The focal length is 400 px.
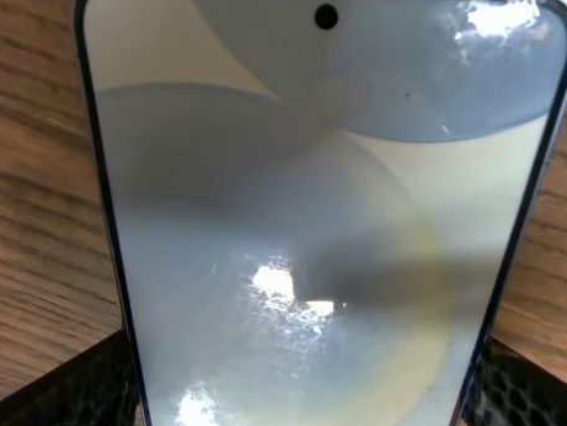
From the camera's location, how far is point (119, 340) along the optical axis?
88 millimetres

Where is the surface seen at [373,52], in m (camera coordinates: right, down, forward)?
(0.013, -0.023, 0.056)

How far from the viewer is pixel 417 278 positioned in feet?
0.24

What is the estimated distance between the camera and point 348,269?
2.87 inches

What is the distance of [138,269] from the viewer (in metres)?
0.08

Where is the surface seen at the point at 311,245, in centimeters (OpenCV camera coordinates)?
(0.5, 0.6, 7.1)

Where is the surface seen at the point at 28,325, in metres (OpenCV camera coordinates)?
(-0.061, 0.027, 0.099)

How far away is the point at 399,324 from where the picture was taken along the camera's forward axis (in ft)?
0.25

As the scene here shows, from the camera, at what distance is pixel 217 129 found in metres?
0.06

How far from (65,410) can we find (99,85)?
0.177ft

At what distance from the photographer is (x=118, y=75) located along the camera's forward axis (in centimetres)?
6.2

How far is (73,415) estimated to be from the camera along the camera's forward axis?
72mm

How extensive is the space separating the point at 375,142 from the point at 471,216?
22 millimetres

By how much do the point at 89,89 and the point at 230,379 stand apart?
63 mm

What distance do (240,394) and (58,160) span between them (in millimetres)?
61

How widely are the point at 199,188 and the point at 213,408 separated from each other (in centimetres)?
5.4

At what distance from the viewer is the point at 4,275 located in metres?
0.09

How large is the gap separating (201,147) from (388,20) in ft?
0.11
